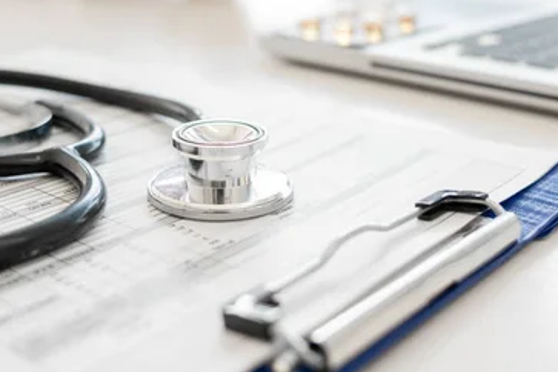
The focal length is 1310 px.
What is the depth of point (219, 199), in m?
0.518
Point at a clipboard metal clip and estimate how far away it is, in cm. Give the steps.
Location: (380, 297)
Endpoints: (263, 340), (515, 217)
Apparent size = √((515 − 263)² + (340 − 217)²) = 280 px
Real size ≈ 10.2 cm
Depth = focal length × real size / apparent size = 1310 × 10.2 / 280 = 47.7 cm
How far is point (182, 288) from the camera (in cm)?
48.3
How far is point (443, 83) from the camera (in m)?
0.642
